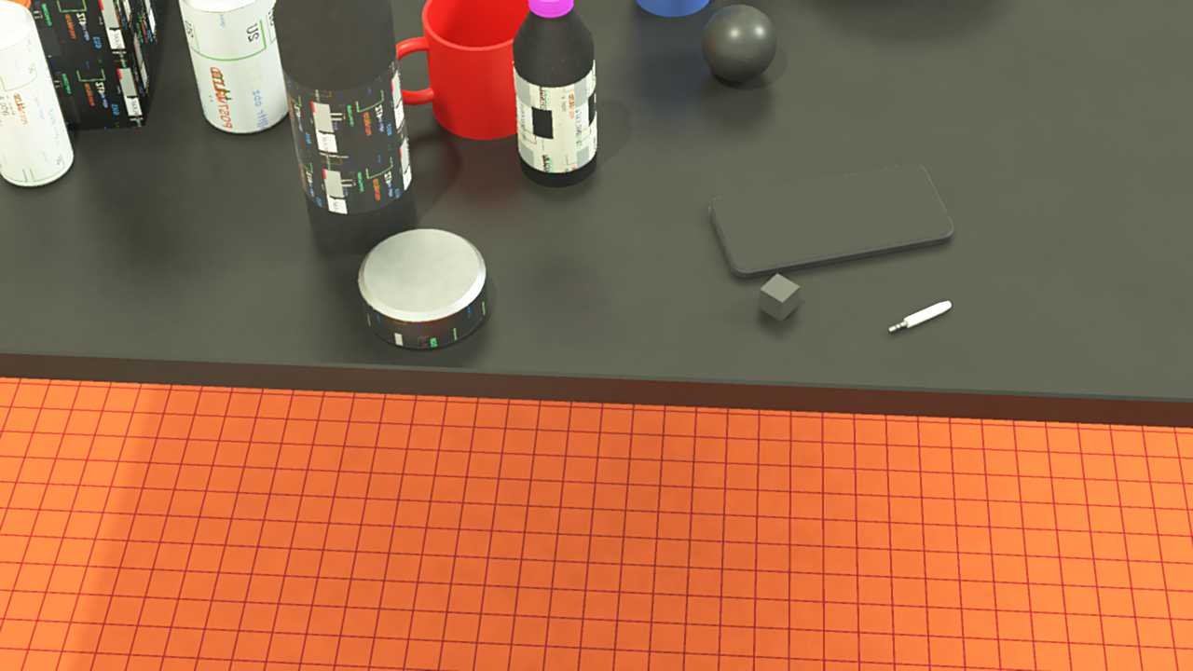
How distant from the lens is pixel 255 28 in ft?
4.55

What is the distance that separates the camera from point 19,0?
2622mm

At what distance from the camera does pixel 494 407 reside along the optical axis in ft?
7.00

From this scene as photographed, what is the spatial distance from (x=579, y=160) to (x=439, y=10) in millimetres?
158

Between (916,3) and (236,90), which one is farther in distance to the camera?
(916,3)

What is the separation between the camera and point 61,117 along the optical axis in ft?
4.62

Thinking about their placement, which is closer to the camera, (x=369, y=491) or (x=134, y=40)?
(x=134, y=40)

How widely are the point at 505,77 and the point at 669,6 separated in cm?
18.6

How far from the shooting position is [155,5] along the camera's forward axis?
152.8cm

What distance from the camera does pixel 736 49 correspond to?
1.44 m

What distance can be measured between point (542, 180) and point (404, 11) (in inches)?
9.05

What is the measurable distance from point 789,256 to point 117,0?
509mm

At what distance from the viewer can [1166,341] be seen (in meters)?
1.30

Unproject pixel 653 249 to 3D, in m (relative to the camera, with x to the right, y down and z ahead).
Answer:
(0.040, -0.060, 1.366)

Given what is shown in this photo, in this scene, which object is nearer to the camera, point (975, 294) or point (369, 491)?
point (975, 294)

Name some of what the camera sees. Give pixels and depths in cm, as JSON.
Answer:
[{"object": "can", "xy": [423, 288], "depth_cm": 129.7}, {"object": "block", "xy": [779, 297], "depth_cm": 130.7}]

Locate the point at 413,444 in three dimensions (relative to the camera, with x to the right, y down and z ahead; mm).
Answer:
(-196, 116, 2101)

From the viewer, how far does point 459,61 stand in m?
1.39
